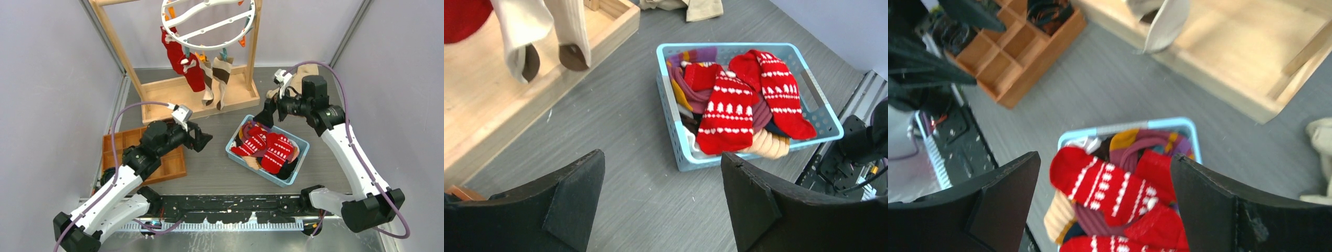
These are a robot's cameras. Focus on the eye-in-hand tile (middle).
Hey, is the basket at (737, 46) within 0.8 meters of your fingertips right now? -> Yep
